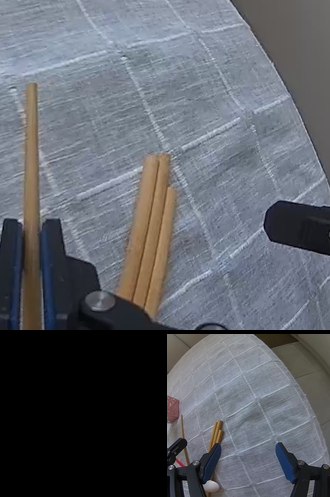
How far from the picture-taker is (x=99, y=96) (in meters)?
0.195

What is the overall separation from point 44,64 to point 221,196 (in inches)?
4.97

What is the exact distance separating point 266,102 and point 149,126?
0.107m

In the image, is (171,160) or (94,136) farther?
(171,160)

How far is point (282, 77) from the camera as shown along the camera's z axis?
69.6 centimetres

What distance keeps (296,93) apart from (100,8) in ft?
1.814

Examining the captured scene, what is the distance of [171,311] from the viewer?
18.1 cm

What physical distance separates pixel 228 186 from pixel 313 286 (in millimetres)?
106

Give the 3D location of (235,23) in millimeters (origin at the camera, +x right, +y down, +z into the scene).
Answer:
(64, -111, 285)

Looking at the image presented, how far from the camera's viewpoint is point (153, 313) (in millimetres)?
171

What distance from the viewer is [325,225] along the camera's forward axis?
162 millimetres

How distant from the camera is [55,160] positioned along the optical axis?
171mm

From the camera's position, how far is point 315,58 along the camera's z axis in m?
0.625

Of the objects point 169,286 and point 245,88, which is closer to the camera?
point 169,286

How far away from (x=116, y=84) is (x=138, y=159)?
0.144 ft

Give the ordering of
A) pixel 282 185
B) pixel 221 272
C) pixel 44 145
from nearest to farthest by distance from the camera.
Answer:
1. pixel 44 145
2. pixel 221 272
3. pixel 282 185

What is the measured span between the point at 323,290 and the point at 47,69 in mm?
243

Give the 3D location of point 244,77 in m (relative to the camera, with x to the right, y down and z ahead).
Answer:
(0.061, -0.061, 0.264)

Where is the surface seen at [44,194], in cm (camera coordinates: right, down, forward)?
(-5.5, 1.4, 16.3)

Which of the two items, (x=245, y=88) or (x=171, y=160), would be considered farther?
(x=245, y=88)

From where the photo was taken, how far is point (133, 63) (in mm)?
215

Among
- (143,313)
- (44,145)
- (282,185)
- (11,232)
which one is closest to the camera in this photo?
(143,313)

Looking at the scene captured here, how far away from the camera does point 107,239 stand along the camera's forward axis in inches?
6.83
